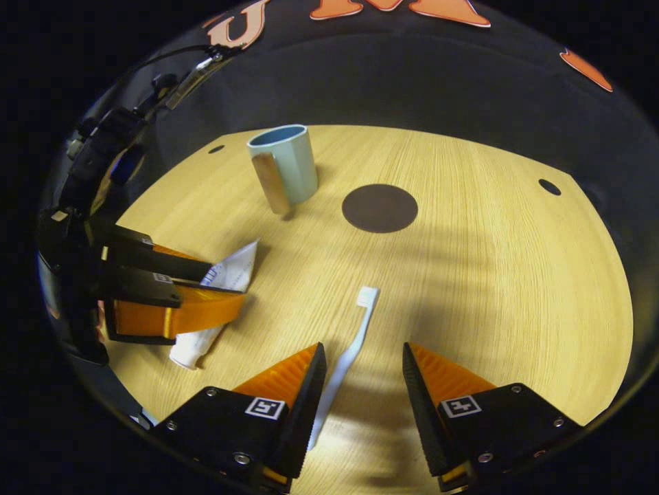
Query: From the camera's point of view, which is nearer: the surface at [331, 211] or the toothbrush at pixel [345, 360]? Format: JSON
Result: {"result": "toothbrush at pixel [345, 360]"}
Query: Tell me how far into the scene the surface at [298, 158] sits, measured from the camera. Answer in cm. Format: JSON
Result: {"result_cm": 23.3}
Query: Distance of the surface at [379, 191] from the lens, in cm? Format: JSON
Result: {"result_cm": 27.0}
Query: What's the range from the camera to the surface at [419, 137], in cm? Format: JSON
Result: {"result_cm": 37.2}
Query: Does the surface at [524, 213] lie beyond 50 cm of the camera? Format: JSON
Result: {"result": false}
